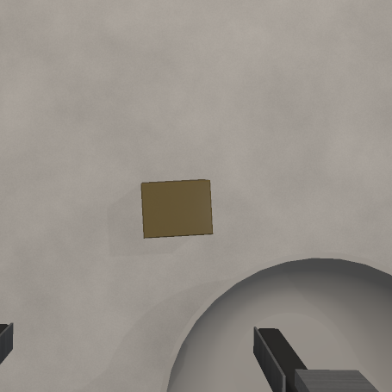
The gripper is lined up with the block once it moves 20 mm to the right and 49 mm up.
